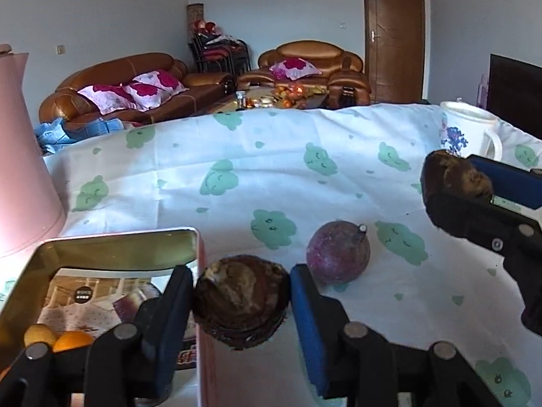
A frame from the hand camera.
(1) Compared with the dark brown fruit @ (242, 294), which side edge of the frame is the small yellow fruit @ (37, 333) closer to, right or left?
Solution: Left
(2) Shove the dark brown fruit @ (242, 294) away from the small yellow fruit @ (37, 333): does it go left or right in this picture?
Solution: Right
